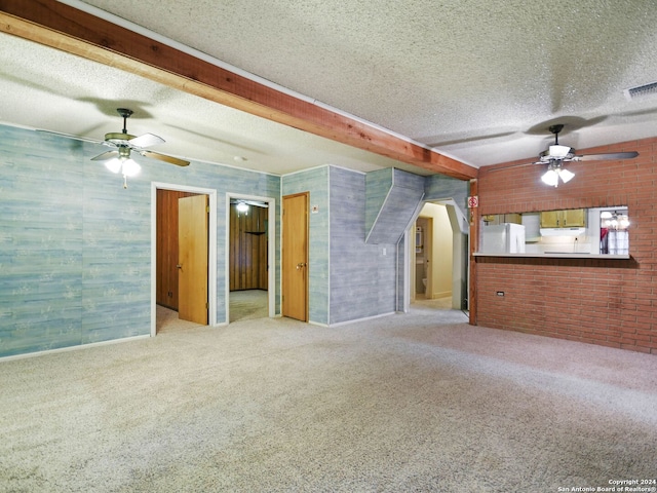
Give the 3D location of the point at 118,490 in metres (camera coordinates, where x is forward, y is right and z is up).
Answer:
(1.75, -1.05, -1.22)

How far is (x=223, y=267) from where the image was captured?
5.49 metres

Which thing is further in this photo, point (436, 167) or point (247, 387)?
point (436, 167)

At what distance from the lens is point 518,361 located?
149 inches

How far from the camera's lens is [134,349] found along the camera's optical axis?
13.6ft

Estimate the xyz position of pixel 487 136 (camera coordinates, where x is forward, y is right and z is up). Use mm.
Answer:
(3963, 1803, 1254)

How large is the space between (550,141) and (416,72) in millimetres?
2543

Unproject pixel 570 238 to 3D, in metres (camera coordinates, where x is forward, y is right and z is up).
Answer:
(7.04, 4.88, 0.16)

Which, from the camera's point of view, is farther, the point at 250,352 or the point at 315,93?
the point at 250,352

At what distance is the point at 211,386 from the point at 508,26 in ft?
11.1

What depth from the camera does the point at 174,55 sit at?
2.19 m

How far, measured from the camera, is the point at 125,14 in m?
1.93

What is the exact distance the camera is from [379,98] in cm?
299

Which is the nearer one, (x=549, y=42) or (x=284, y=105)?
(x=549, y=42)

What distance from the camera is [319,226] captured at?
220 inches

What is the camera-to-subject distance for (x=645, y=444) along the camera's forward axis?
2.18m

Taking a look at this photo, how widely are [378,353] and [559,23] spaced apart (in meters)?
3.30

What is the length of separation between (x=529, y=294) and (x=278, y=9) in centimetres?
490

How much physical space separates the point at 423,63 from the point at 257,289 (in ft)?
28.9

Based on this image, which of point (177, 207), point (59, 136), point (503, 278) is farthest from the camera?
point (177, 207)

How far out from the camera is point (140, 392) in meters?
2.93

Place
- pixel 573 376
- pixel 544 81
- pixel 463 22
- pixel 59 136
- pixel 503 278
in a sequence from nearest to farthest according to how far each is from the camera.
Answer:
pixel 463 22 → pixel 544 81 → pixel 573 376 → pixel 59 136 → pixel 503 278

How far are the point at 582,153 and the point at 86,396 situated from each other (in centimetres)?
620
